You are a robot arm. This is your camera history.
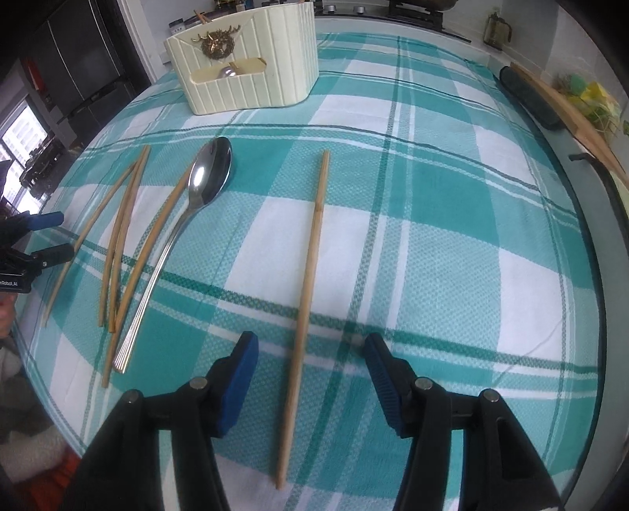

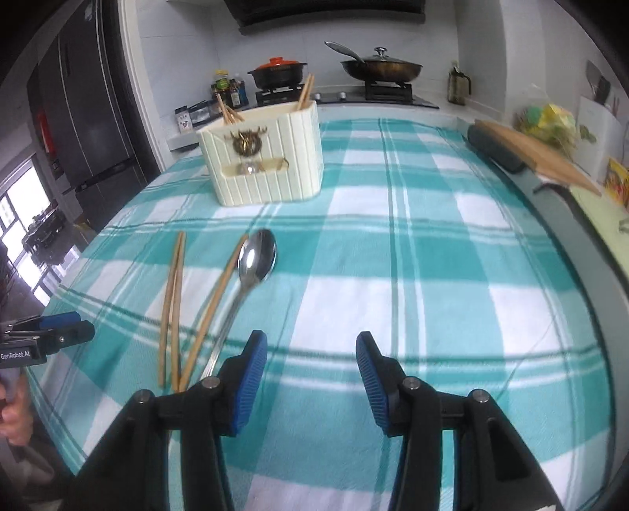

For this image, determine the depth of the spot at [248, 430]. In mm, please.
138 millimetres
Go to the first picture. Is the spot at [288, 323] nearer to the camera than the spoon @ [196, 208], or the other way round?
the spot at [288, 323]
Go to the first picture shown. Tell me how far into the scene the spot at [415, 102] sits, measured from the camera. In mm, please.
222 millimetres
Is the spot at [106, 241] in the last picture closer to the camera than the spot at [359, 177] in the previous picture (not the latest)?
no
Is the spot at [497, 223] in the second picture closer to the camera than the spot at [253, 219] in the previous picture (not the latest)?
no
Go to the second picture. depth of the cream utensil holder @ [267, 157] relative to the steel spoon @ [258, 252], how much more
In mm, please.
49 millimetres
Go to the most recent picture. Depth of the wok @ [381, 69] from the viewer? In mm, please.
598 millimetres
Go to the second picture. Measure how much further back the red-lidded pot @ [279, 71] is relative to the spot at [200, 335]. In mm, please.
508 millimetres
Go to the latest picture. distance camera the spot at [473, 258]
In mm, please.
217 millimetres
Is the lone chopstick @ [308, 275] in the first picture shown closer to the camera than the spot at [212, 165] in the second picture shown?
yes
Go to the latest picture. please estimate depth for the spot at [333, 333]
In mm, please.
186 millimetres
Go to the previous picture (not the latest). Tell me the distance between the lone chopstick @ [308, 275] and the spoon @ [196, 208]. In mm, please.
109 millimetres
